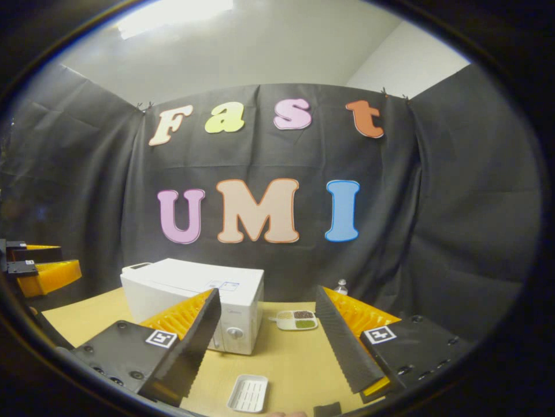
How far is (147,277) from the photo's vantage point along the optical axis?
0.43m

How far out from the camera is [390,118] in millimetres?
804

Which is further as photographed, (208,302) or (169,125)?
(169,125)

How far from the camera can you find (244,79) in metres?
1.31

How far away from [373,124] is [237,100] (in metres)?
0.77

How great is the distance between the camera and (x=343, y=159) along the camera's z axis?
32.12 inches

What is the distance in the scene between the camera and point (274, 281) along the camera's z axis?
2.637ft

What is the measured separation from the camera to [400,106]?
31.38 inches

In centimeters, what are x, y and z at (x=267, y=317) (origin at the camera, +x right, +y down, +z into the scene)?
(-3.3, 51.0, 65.1)

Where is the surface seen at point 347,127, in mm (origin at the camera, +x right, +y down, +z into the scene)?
(360, -469, 820)

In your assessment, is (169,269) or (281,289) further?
(281,289)

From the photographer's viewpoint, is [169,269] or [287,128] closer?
[169,269]

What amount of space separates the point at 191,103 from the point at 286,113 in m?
0.62

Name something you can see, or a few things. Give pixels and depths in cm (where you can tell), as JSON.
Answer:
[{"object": "white tray", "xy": [248, 392]}, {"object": "wooden table", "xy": [288, 359]}, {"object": "microwave", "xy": [241, 309], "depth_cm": 37.2}]

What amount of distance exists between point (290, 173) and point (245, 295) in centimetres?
59.9

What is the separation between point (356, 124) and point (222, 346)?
1183mm

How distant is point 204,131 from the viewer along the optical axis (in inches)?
34.03

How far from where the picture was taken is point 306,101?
84.0 centimetres
